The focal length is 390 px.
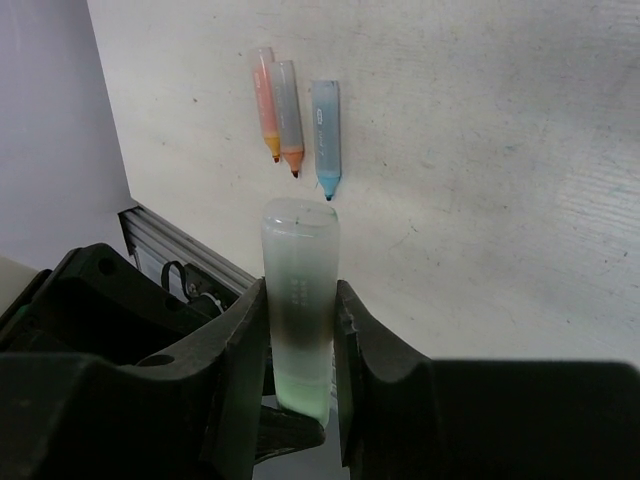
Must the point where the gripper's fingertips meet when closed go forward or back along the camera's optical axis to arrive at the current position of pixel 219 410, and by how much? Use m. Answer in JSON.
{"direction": "back", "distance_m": 0.082}

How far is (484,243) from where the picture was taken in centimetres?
27.9

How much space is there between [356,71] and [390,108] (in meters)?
0.040

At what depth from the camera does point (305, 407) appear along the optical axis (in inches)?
6.39

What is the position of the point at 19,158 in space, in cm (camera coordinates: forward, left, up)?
(60.0, 46.6, 13.5)

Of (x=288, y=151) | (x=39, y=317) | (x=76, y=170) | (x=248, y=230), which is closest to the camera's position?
(x=39, y=317)

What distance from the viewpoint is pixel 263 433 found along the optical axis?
159 mm

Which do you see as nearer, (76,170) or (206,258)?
(206,258)

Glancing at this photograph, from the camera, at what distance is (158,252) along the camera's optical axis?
2.351 feet

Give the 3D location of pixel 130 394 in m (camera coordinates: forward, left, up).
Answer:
(0.043, 0.021, -0.016)

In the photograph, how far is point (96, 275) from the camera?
159mm

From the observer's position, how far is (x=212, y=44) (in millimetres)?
401

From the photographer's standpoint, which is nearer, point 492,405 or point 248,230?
point 492,405

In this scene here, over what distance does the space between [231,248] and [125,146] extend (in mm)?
288

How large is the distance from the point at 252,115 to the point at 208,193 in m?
0.154

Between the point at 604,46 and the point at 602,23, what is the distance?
0.011 meters

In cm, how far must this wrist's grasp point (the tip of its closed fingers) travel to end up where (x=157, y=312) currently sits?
6.9

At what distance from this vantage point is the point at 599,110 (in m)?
0.207

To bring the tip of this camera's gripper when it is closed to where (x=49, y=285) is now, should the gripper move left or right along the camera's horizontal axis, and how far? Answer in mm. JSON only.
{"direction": "left", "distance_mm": 101}

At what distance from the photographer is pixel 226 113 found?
42.7cm

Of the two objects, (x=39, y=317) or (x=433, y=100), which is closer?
(x=39, y=317)

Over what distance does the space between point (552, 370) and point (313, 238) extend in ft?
0.294

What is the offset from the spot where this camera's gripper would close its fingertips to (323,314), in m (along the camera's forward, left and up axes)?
(-0.010, -0.007, -0.008)

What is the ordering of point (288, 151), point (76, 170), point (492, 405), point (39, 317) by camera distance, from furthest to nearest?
point (76, 170)
point (288, 151)
point (39, 317)
point (492, 405)

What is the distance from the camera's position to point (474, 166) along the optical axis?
264 millimetres

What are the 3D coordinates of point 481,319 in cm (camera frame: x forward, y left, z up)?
(30.4, -12.6, -5.7)

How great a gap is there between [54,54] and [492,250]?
0.673 m
